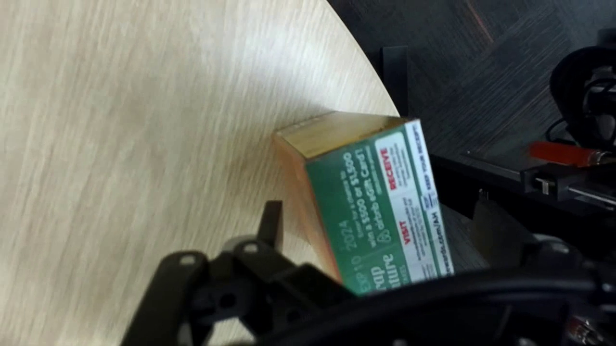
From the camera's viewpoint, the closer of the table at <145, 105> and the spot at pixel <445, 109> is the table at <145, 105>.
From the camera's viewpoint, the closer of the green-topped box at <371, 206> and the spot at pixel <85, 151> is the green-topped box at <371, 206>.
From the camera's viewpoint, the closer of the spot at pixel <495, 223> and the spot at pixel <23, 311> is the spot at pixel <495, 223>.
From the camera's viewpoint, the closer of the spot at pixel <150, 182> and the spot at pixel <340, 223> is the spot at pixel <340, 223>.
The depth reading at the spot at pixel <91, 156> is 9 inches.
